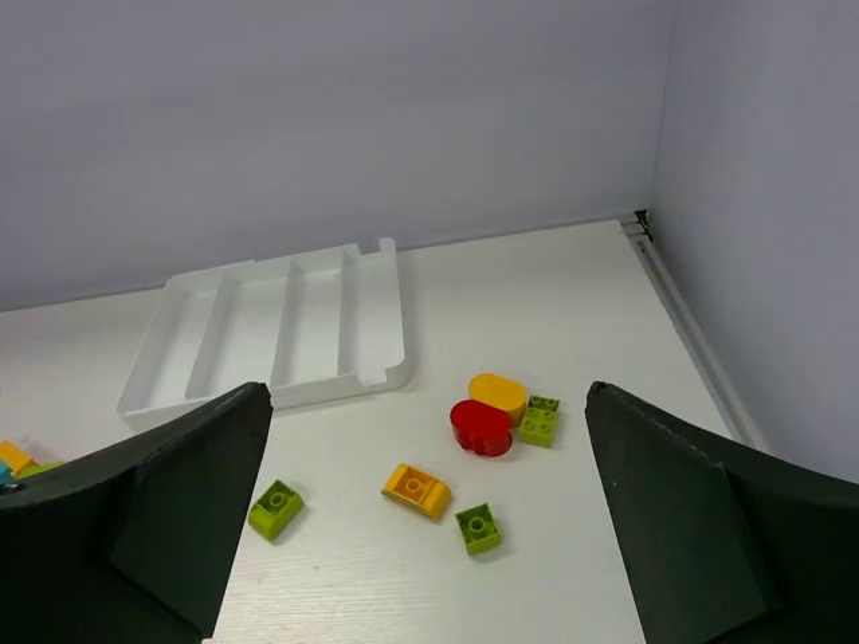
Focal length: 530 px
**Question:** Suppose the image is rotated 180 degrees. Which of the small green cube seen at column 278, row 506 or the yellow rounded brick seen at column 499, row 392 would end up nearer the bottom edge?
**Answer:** the yellow rounded brick

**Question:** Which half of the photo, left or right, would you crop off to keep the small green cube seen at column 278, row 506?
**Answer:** right

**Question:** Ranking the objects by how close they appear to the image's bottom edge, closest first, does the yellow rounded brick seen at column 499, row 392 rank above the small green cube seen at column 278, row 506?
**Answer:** no

